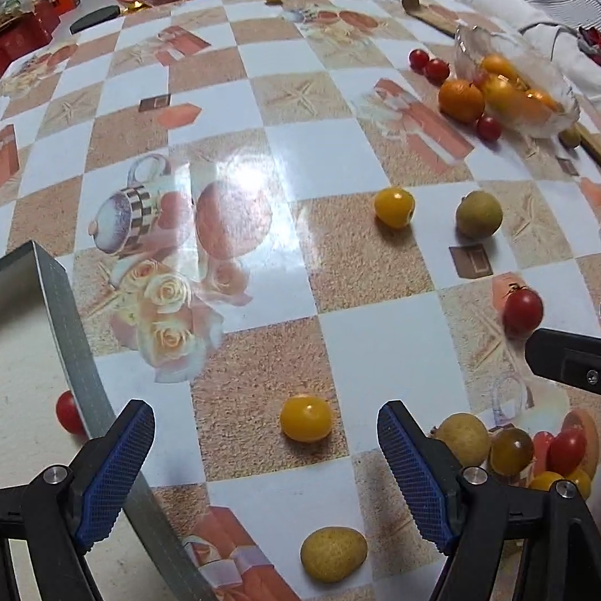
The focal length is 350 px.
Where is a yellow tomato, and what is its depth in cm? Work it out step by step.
Pixel: (305, 418)
Edge pixels: (279, 419), (333, 419)
Size in the image = 333 - 279 = 54 px
Real size ≈ 2.2 cm
Depth = focal length × real size / size in the image = 350 × 2.2 / 54 = 14.3 cm
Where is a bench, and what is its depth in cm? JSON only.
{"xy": [374, 344], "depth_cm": 15.4}
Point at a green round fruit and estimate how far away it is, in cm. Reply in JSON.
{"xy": [479, 215], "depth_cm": 15.2}
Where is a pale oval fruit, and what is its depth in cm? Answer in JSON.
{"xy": [333, 554], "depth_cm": 10.7}
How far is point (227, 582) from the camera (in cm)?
12.1
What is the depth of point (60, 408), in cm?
13.1
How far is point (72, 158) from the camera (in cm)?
20.9
